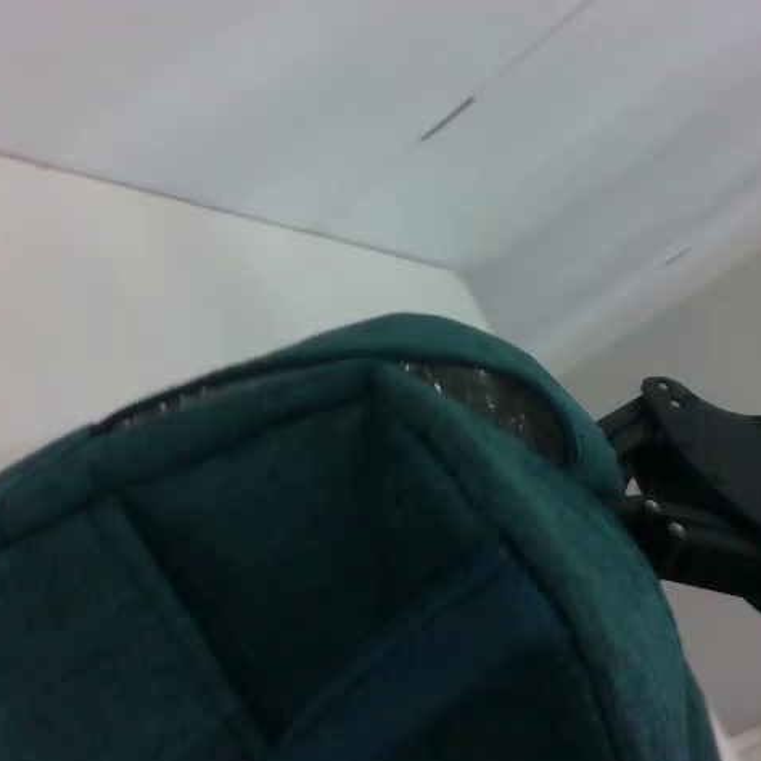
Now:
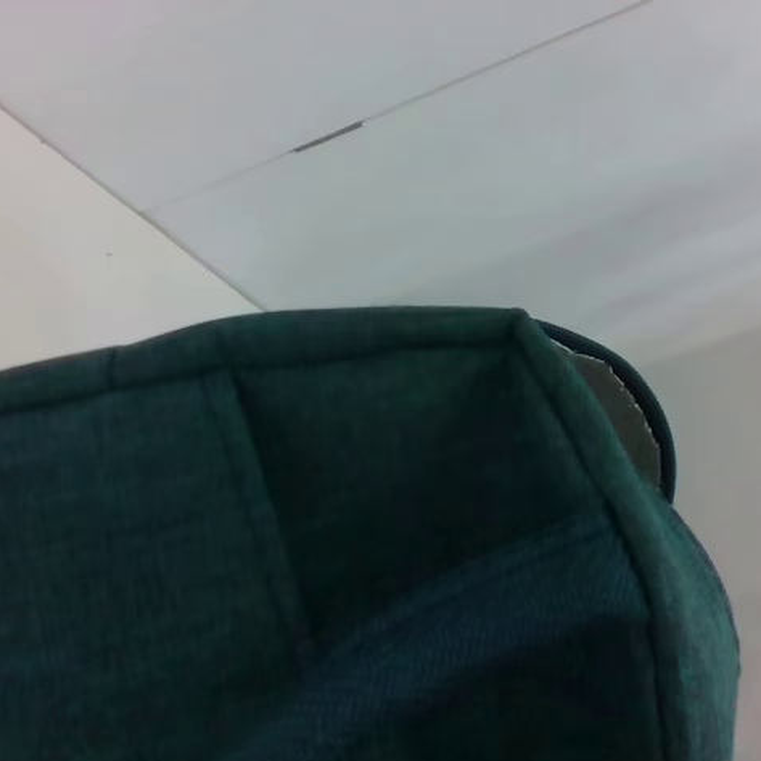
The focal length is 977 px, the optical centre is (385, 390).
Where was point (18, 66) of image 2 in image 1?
[175, 168]
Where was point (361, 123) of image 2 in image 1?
[472, 98]
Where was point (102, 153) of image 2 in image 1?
[259, 202]
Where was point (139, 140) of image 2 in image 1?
[285, 183]
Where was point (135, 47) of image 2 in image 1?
[258, 122]
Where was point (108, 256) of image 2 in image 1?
[287, 282]
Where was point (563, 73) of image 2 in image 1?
out of view
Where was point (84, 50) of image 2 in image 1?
[219, 139]
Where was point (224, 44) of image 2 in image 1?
[326, 92]
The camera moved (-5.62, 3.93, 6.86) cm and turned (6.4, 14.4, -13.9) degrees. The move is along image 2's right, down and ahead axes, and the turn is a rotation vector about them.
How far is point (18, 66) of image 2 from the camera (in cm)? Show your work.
In image 1: (175, 168)
Lens distortion: small
With the camera's turn undone = (175, 168) rotated by (-6.4, -14.4, 13.9) degrees = (-40, 189)
Disparity in y = 189 − 66 = 123 px
Pixels from centre = 189 − 390 = -201 px
Depth = (focal length × move down − pixels from centre × move ahead) ÷ disparity = (977 × 3.93 − (-201) × 6.86) ÷ 123 = (3839.61 − (-1378.86)) ÷ 123 = 5218.47 ÷ 123 = 42.4 cm
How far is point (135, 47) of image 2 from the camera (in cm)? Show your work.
In image 1: (258, 122)
Lens distortion: small
With the camera's turn undone = (258, 122) rotated by (-6.4, -14.4, 13.9) degrees = (63, 170)
Disparity in y = 170 − 47 = 123 px
Pixels from centre = 170 − 390 = -220 px
Depth = (focal length × move down − pixels from centre × move ahead) ÷ disparity = (977 × 3.93 − (-220) × 6.86) ÷ 123 = (3839.61 − (-1509.2)) ÷ 123 = 5348.81 ÷ 123 = 43.5 cm
